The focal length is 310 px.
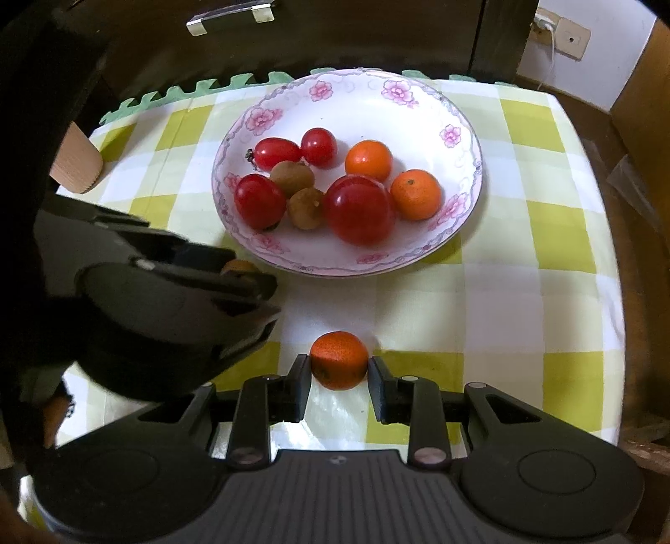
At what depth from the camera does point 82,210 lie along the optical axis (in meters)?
0.110

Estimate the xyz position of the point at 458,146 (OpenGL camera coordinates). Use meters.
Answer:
(0.085, 0.102, -0.191)

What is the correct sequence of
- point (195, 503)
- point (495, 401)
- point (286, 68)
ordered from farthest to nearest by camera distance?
point (286, 68), point (495, 401), point (195, 503)

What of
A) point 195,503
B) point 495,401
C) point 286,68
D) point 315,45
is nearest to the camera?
point 195,503

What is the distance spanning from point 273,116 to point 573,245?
0.845ft

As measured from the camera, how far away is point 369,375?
0.141 m

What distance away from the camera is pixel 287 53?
0.250 m

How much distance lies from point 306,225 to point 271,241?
2.4 cm

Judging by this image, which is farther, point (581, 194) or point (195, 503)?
point (581, 194)

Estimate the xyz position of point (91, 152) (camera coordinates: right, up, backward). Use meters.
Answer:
(-0.267, 0.150, -0.234)

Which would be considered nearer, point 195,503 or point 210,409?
point 195,503

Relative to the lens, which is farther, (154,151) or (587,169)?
(154,151)

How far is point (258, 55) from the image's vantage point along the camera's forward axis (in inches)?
9.94

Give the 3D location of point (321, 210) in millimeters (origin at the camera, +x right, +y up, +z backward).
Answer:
(-10, 50, -189)

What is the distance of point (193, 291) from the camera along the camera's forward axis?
0.097 metres

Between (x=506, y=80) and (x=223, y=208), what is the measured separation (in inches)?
11.54

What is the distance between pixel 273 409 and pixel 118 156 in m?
0.343

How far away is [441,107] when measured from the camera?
0.196 meters

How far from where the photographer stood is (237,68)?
26.9cm

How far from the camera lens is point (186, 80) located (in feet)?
0.925

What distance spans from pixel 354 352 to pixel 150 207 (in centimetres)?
22.5

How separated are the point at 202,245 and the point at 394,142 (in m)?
0.159

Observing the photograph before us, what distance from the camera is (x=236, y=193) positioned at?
0.180m
